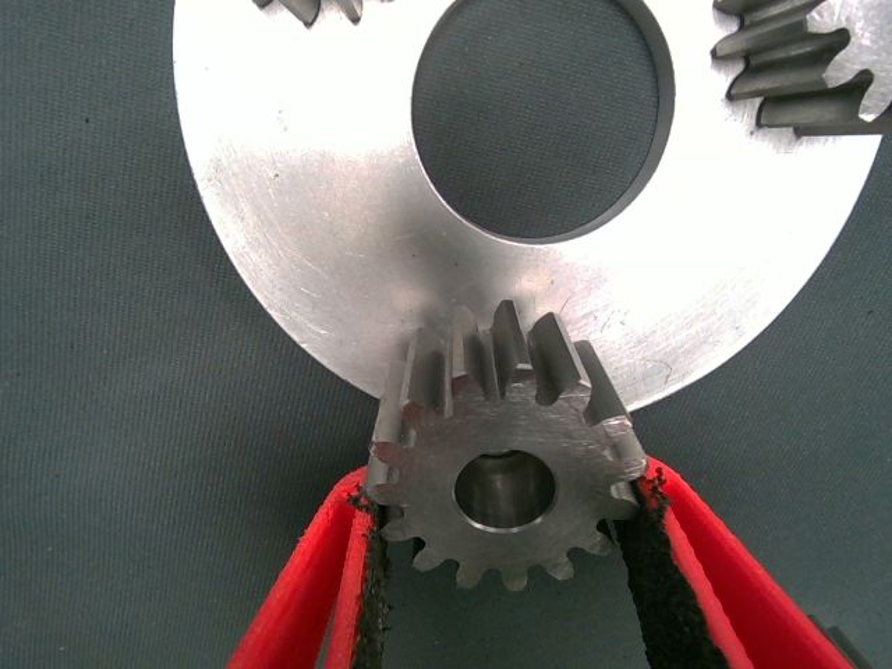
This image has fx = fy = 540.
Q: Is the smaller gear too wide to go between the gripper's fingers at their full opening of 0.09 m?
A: Nope
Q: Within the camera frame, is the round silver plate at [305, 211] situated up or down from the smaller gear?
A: Up
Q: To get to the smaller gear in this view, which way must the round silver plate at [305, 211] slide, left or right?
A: Right
